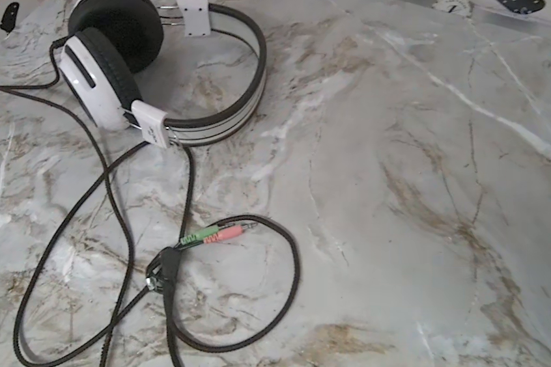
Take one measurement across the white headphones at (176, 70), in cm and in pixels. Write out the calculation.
Physical span: about 19.6 cm
Opposite edges: (64, 40), (262, 93)
Apparent span = sqrt((262 - 64)^2 + (93 - 40)^2) = 205 px
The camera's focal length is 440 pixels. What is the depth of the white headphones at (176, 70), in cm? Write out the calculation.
Depth = focal length * physical span / apparent span = 440 * 19.6 / 205 = 42.1 cm
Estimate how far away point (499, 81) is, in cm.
38.8
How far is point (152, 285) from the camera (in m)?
0.371
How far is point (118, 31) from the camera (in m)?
0.468
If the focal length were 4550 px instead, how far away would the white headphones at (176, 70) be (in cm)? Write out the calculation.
Depth = focal length * physical span / apparent span = 4550 * 19.6 / 205 = 435.0 cm
